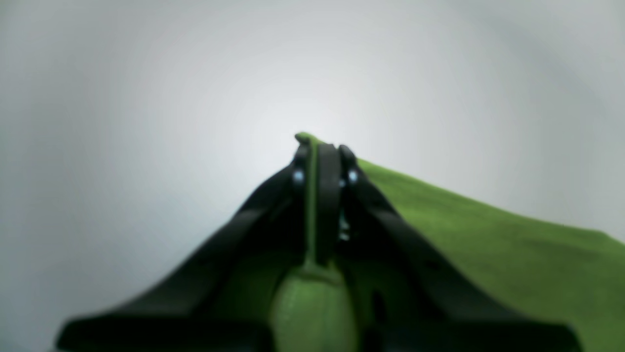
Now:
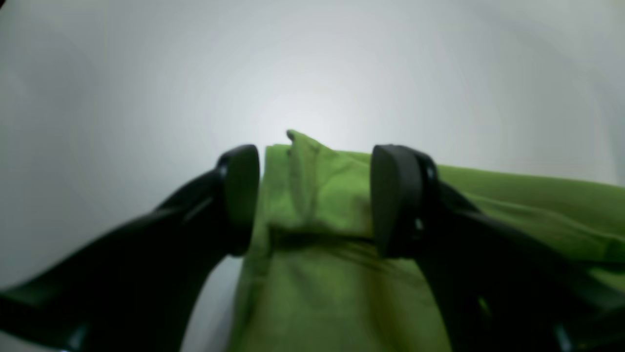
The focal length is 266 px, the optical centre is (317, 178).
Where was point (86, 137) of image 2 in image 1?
out of view
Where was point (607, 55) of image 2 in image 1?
out of view
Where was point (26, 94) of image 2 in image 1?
out of view
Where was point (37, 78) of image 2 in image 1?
out of view
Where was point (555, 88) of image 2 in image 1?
out of view
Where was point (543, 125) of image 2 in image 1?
out of view
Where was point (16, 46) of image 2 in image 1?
out of view
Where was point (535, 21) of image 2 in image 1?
out of view
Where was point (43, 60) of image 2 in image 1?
out of view
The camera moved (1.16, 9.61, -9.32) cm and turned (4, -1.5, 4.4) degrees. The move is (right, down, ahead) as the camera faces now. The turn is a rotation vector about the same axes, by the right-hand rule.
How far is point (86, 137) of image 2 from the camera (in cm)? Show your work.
In image 1: out of view, so can't triangulate
Depth: about 18.9 cm
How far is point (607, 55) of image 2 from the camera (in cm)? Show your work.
In image 1: out of view, so can't triangulate
Depth: about 20.5 cm
